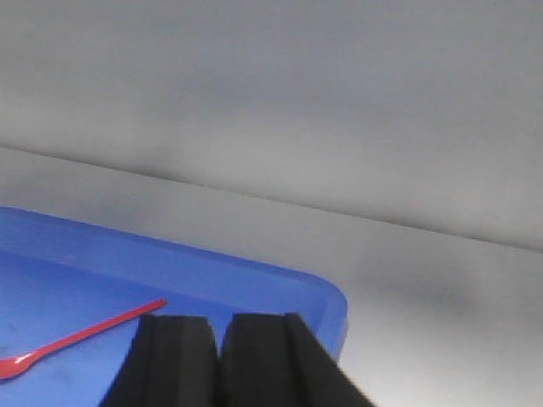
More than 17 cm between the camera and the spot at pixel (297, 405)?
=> No.
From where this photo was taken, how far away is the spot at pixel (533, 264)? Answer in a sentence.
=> The range from the camera to the spot at pixel (533, 264) is 56.9 cm.
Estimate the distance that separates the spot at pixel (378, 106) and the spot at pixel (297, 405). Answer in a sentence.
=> In the real scene, the spot at pixel (378, 106) and the spot at pixel (297, 405) are separated by 52.2 cm, point to point.
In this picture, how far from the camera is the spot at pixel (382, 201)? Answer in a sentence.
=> The distance between the lens and the spot at pixel (382, 201) is 62.9 cm.
